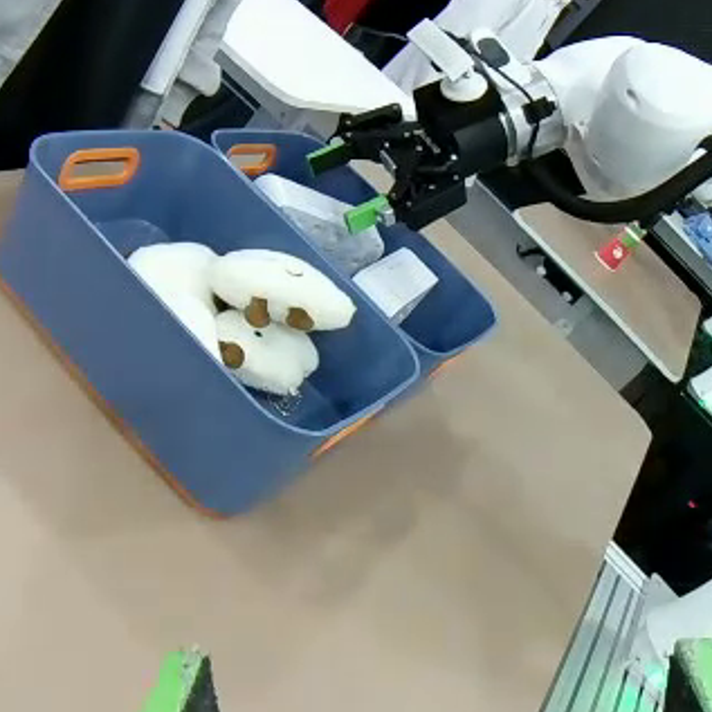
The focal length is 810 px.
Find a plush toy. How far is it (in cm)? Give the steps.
Pixel: (275, 288)
Endpoints: (211, 283), (349, 296)
Apparent size = sqrt((349 - 211)^2 + (296 - 283)^2) = 139 px
True size: about 9.9 cm
Depth = focal length * true size / apparent size = 810 * 9.9 / 139 = 57.7 cm
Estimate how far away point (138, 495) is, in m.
0.46
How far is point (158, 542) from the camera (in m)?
0.45
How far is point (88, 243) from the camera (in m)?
0.43
